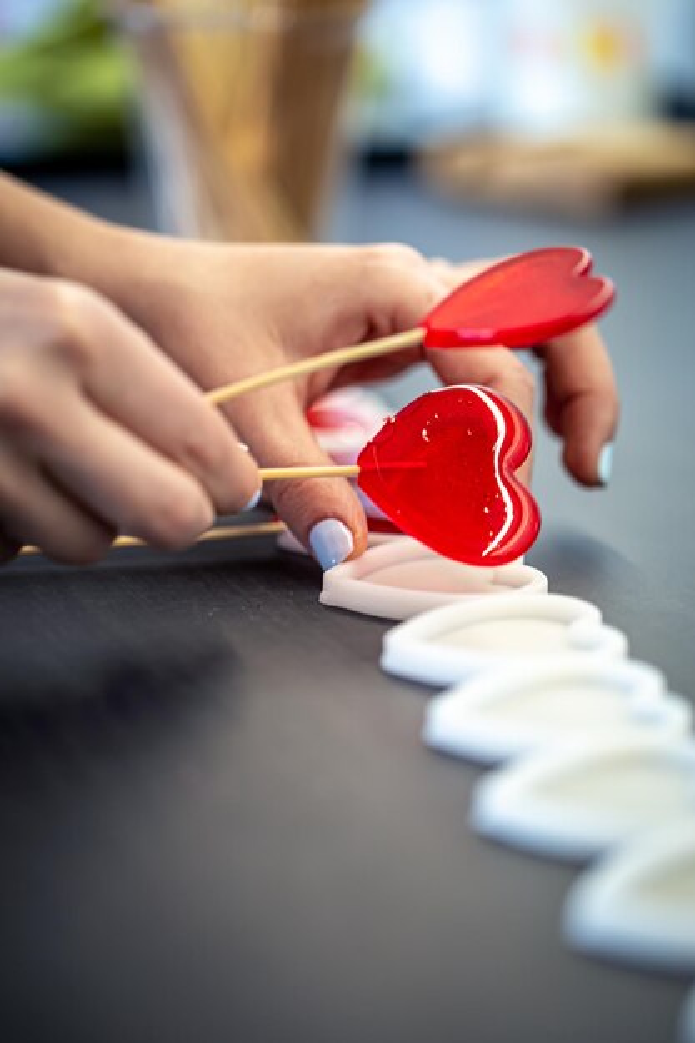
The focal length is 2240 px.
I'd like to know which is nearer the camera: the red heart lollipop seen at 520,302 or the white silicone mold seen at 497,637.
The white silicone mold.
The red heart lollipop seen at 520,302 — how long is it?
51mm.
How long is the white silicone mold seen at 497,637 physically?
55mm.
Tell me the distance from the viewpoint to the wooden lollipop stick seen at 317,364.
575mm.
